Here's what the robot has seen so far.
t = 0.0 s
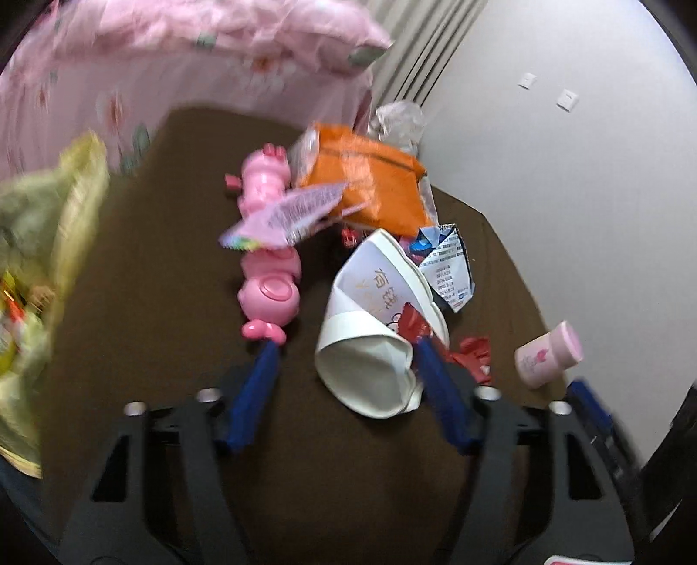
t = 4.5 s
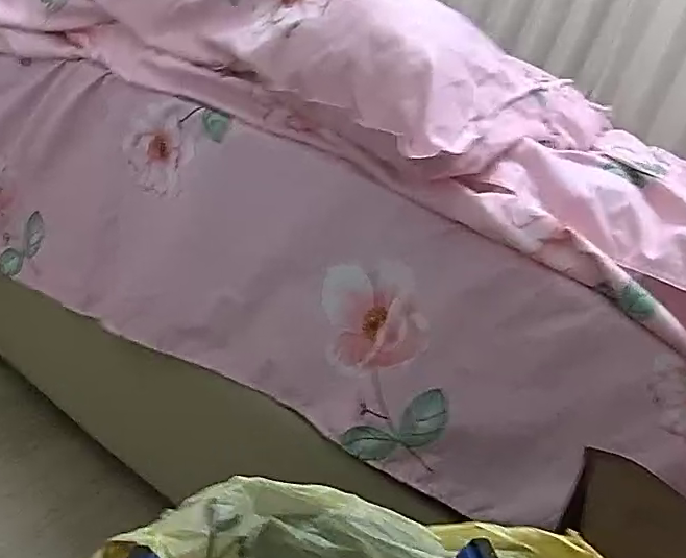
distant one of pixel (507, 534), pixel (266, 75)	Pixel (266, 75).
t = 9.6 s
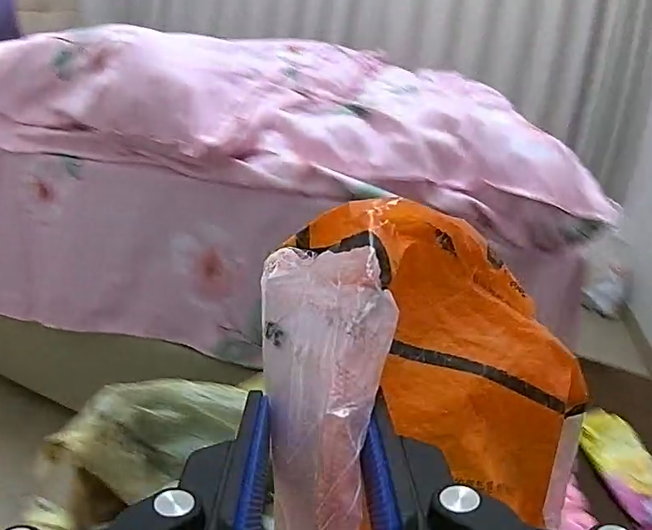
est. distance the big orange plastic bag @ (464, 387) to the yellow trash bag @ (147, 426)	11.2 inches.
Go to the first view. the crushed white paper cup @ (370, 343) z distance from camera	4.4 inches.
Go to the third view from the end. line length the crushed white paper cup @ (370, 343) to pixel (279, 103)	15.8 inches.
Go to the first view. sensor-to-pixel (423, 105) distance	70.3 inches.
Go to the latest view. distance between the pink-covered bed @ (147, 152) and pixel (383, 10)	73.7 inches.
